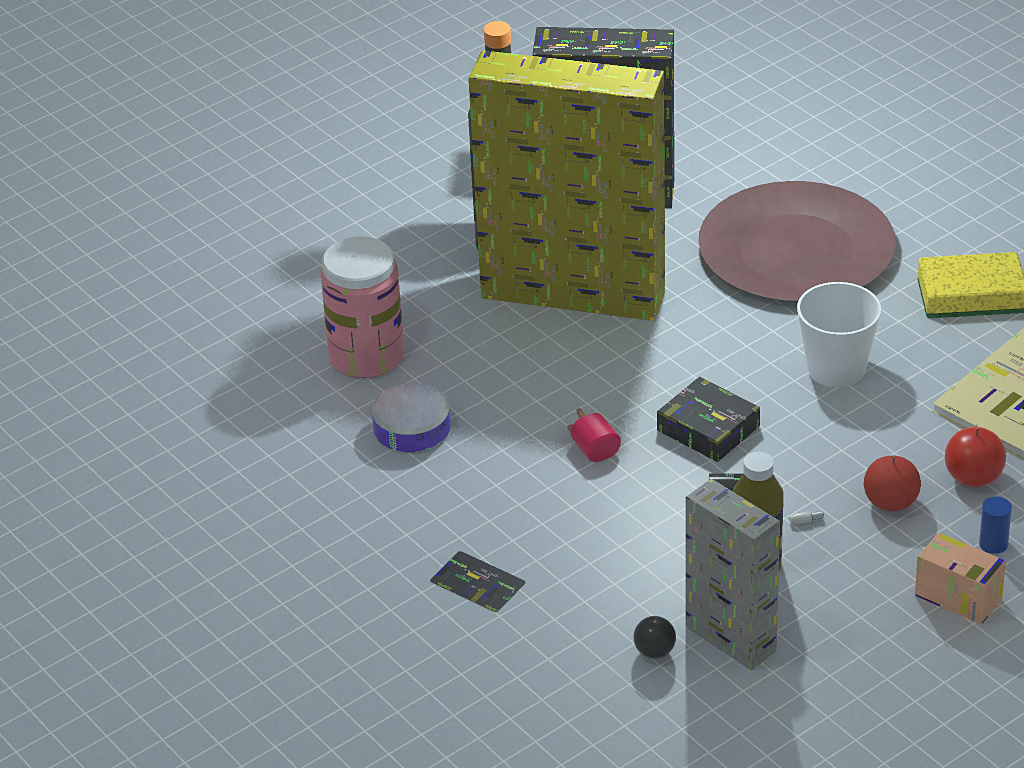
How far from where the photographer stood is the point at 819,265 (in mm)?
3448

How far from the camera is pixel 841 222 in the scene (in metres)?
3.51

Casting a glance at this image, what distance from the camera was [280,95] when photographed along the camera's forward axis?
376.2cm

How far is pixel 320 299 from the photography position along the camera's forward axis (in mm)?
3442

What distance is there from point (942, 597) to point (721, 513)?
284mm

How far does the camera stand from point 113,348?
3388 mm

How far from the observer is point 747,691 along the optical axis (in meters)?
2.94

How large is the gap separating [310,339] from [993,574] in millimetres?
859

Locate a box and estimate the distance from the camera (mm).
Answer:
[731,573], 2902 mm

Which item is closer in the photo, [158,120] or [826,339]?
[826,339]

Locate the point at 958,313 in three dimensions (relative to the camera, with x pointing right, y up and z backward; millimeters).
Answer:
(507, 80, -3369)

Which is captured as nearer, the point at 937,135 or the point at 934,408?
the point at 934,408

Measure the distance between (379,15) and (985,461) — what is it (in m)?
1.17

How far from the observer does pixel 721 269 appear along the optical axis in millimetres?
3432

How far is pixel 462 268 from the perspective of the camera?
3.48m

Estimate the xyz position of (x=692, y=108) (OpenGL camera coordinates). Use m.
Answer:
(0.226, 0.344, -3.706)

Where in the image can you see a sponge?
(971, 285)

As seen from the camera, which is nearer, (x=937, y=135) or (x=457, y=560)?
(x=457, y=560)

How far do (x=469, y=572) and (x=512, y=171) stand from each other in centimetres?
48.6
